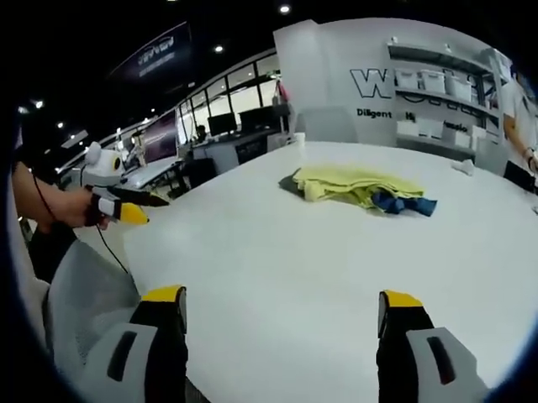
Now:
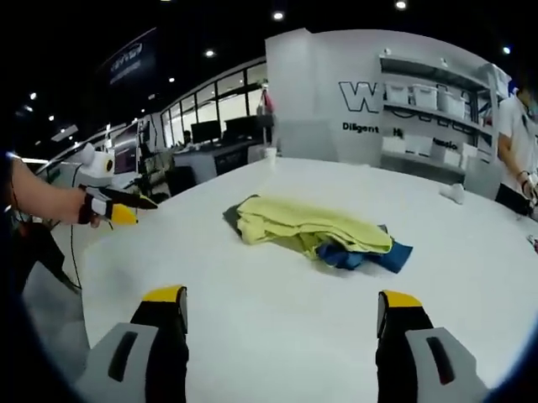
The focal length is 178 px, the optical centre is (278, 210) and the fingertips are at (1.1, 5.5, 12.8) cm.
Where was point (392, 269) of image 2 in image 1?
[426, 213]
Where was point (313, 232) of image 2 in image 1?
[366, 187]
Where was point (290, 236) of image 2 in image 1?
[346, 192]
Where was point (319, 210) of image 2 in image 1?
[364, 172]
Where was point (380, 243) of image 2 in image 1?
[416, 190]
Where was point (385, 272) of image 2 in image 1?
[420, 216]
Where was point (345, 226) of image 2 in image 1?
[388, 181]
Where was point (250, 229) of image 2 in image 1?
[314, 189]
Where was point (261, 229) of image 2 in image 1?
[321, 189]
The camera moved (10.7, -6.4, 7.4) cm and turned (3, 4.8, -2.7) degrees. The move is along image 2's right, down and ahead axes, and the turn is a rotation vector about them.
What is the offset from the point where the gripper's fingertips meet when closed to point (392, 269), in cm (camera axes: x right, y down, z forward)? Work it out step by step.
In image 1: (426, 213)
Lens distortion: too large to triangulate
Depth by eye ≈ 25.2 cm
Right of the camera ≈ 20.1 cm
Down from the camera ≈ 10.3 cm
Offset = (right, down, depth) − fingertips = (20.1, 10.3, 25.2) − (1.1, 5.5, 12.8) = (19.0, 4.8, 12.4) cm
Between the fingers? no
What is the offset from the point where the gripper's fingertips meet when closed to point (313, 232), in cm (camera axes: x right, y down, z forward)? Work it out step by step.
In image 1: (366, 187)
Lens distortion: too large to triangulate
Depth by eye ≈ 31.3 cm
Right of the camera ≈ 6.4 cm
Down from the camera ≈ 4.1 cm
Offset = (right, down, depth) − fingertips = (6.4, 4.1, 31.3) − (1.1, 5.5, 12.8) = (5.3, -1.4, 18.5) cm
Between the fingers? no
